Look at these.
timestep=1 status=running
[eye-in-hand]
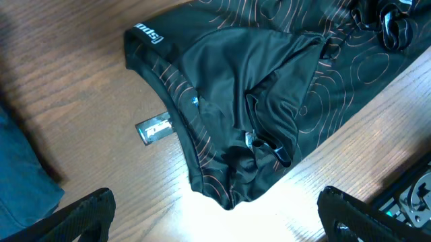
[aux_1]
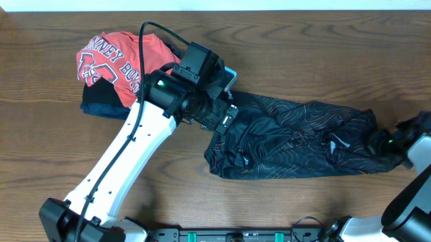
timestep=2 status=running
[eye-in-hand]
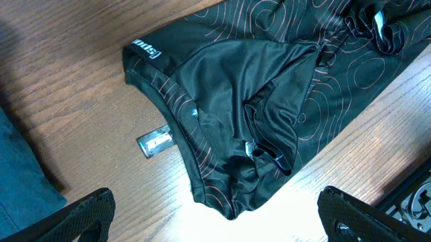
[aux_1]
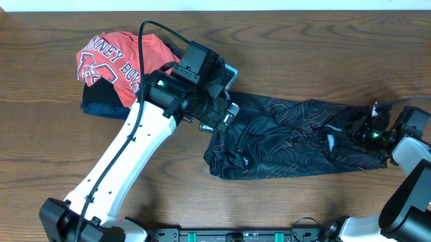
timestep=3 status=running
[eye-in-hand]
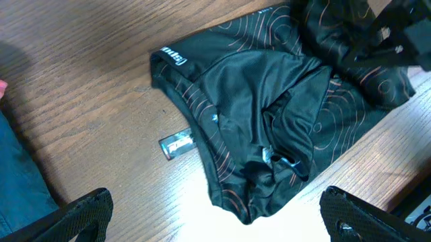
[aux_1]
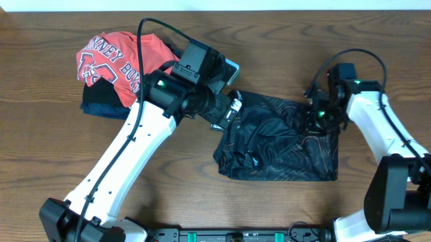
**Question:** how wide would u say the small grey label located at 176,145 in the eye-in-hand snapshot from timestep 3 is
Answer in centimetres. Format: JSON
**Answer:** {"estimate_cm": 2.9}

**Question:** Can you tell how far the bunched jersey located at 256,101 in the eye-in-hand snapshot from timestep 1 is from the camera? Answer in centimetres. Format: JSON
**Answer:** {"estimate_cm": 30.2}

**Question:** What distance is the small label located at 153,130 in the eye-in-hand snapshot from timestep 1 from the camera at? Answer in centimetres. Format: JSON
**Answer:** {"estimate_cm": 29.0}

